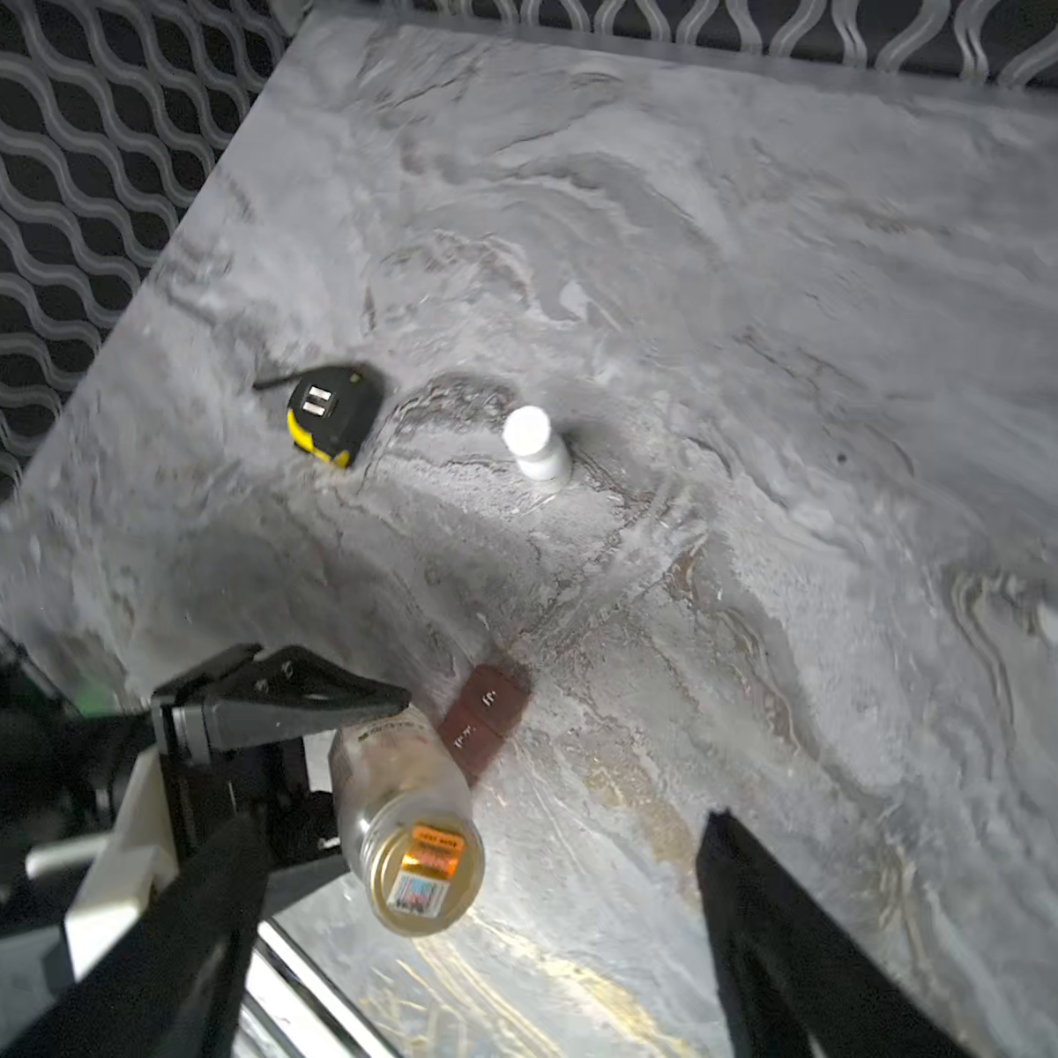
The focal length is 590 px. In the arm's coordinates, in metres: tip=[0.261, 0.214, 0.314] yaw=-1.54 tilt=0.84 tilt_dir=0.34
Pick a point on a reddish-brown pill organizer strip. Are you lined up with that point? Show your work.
Reddish-brown pill organizer strip: pixel (482, 722)
Where the gripper would land, going straight down: (632, 758)
Offset right in the picture: about -0.092 m
Offset up in the picture: about 0.020 m
Picture right, in the arm's axes = (cos(yaw), sin(yaw)) = (cos(-1.54), sin(-1.54)) = (0.031, -1.000)
Picture up, in the arm's axes = (-sin(yaw), cos(yaw)) = (1.000, 0.031)
Move = offset right * picture right + offset up * picture up = -0.092 * (0.031, -1.000) + 0.020 * (1.000, 0.031) = (0.017, 0.093) m
Goal = tip + move = (0.261, 0.214) + (0.017, 0.093) = (0.278, 0.307) m
Length of the move = sqrt(0.017^2 + 0.093^2) = 0.095 m
Lined up (within 0.02 m)? 0.095 >= 0.02, so no
